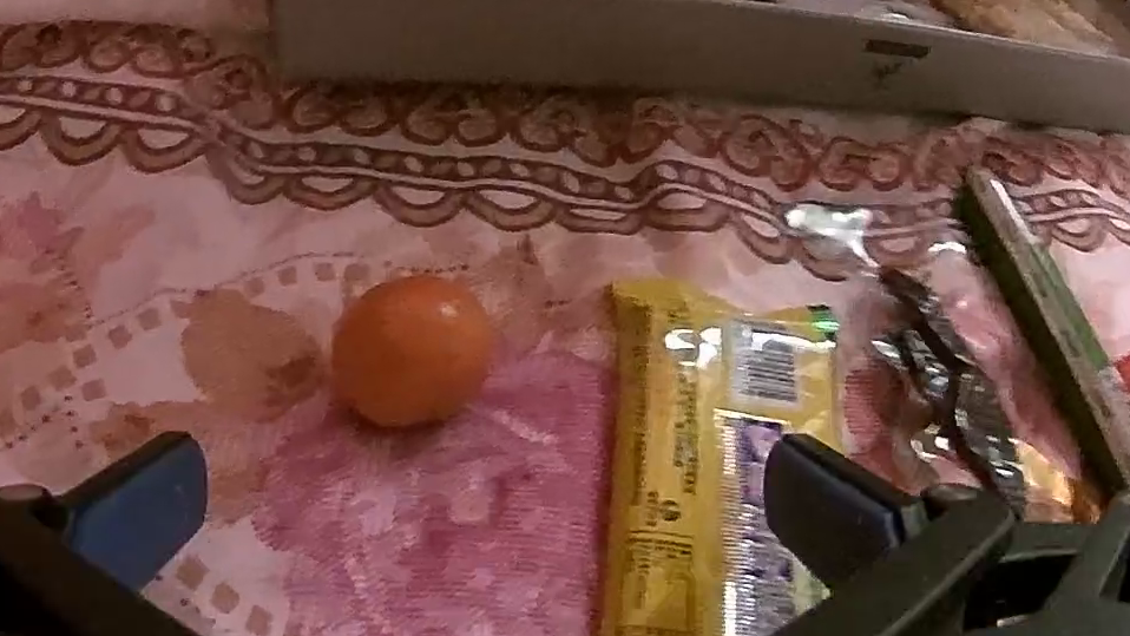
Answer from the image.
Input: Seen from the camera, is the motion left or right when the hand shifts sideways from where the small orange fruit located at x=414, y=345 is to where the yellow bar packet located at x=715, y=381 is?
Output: Right.
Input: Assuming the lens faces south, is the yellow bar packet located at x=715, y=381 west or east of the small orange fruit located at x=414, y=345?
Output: West.
